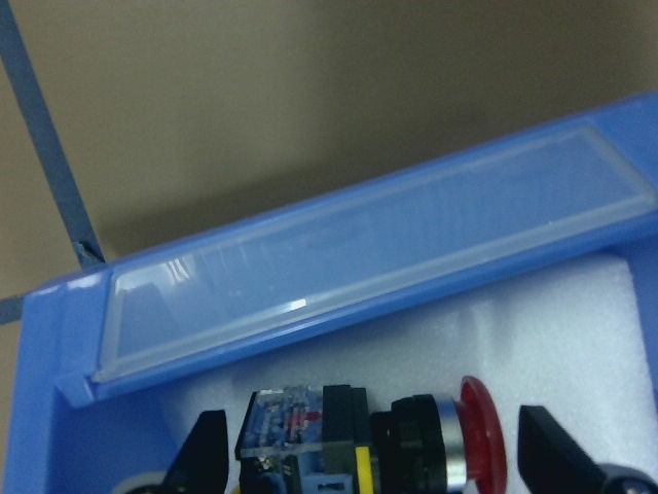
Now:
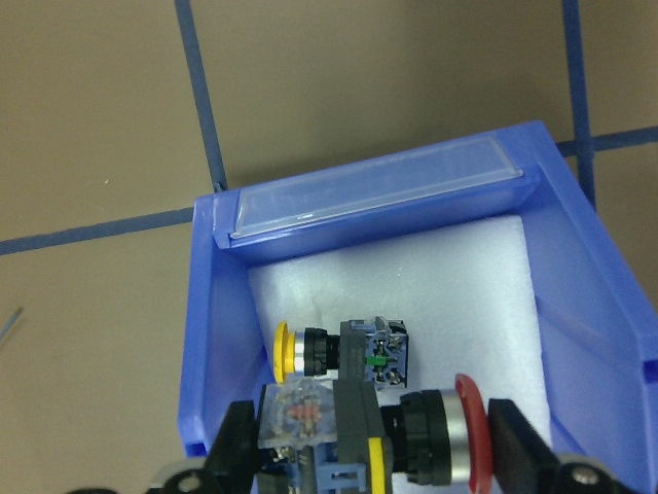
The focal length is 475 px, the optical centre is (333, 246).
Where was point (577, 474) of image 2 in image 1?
on the gripper
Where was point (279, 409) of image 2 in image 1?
moved
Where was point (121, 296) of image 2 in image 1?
out of view
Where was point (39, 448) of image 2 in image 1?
out of view
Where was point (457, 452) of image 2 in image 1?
moved
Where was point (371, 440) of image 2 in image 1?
moved
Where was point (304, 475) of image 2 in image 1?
moved
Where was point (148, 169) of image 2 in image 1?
out of view
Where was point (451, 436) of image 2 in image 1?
moved
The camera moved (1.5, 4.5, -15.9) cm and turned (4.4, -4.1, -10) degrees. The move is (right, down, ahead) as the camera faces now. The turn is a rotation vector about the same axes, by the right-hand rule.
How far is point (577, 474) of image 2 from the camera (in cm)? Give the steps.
Same point in image 1: it moves with the camera, so can't triangulate
Depth ≈ 10.4 cm
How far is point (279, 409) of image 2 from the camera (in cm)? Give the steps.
Same point in image 1: it moved, so can't triangulate
Depth ≈ 14.8 cm
